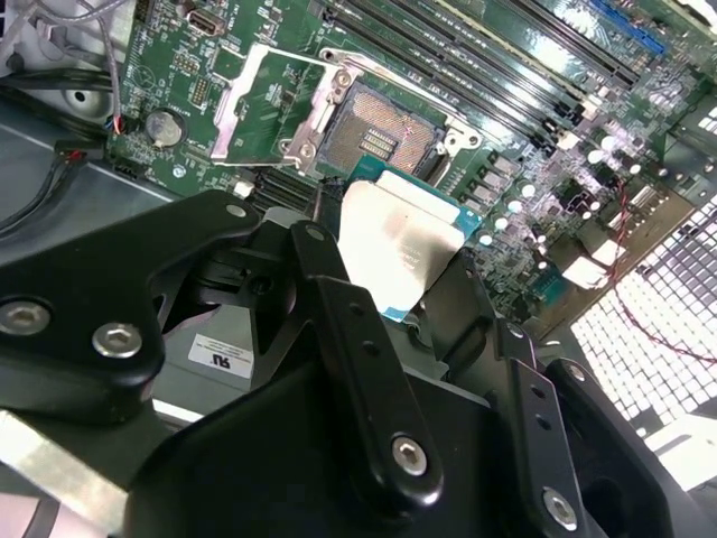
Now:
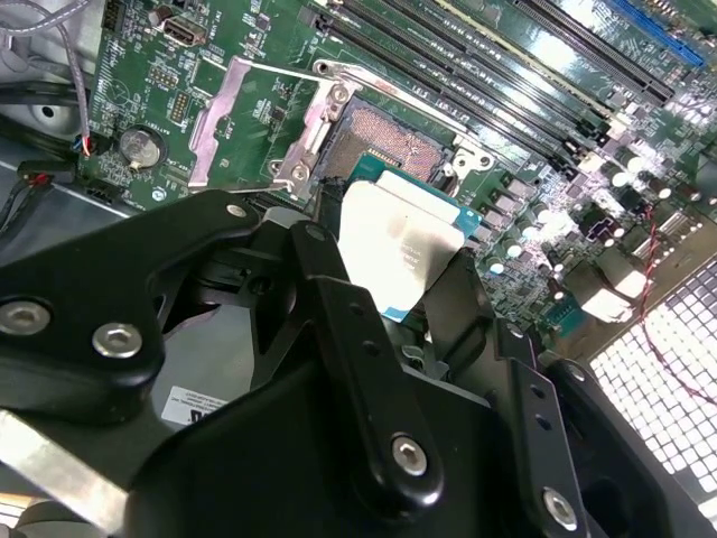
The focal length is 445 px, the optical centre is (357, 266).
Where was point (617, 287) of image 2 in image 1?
[594, 255]
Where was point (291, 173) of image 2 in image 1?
[299, 151]
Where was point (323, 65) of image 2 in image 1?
[328, 53]
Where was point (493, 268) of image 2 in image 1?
[482, 240]
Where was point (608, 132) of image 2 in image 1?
[583, 113]
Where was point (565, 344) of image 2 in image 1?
[549, 312]
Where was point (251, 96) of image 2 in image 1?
[264, 81]
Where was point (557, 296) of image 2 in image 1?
[541, 266]
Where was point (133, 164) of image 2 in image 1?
[157, 143]
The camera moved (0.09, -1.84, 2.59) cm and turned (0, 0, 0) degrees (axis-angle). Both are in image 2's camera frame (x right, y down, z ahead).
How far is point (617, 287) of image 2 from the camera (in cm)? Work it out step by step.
In image 1: (594, 255)
Lens distortion: small
With the camera's turn undone = (594, 255) rotated by (0, 0, 0) degrees = (594, 255)
Disparity in y = 255 − 287 = -32 px
Pixels from centre = 255 − 266 = -11 px
Depth = (focal length × move down − pixels from centre × move ahead) ÷ disparity = (445 × (-1.84) − (-11) × 2.59) ÷ (-32) = (-818.8 − (-28.49)) ÷ (-32) = -790.31 ÷ (-32) = 24.7 cm
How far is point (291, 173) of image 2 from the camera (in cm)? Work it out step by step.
In image 1: (299, 151)
Lens distortion: small
With the camera's turn undone = (299, 151) rotated by (0, 0, 0) degrees = (299, 151)
Disparity in y = 151 − 173 = -22 px
Pixels from centre = 151 − 266 = -115 px
Depth = (focal length × move down − pixels from centre × move ahead) ÷ disparity = (445 × (-1.84) − (-115) × 2.59) ÷ (-22) = (-818.8 − (-297.85)) ÷ (-22) = -520.95 ÷ (-22) = 23.7 cm
